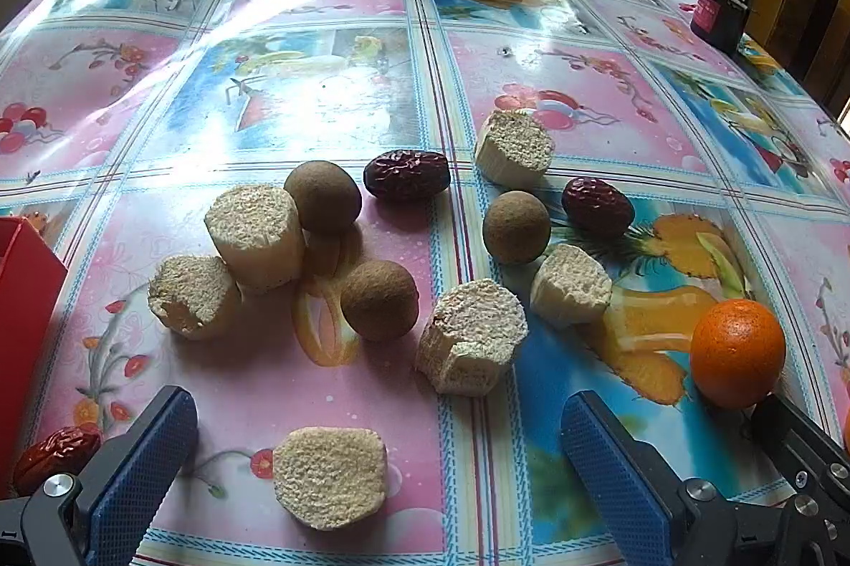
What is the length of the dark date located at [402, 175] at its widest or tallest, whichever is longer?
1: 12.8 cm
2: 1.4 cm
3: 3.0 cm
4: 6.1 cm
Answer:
3
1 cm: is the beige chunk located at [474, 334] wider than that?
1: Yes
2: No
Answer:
1
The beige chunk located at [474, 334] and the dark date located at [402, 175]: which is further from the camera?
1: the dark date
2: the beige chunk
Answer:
1
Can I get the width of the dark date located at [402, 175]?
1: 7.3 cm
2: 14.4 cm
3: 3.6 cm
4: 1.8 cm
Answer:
4
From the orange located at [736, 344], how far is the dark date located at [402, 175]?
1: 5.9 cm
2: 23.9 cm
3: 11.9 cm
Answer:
3
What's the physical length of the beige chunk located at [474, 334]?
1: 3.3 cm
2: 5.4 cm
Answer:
1
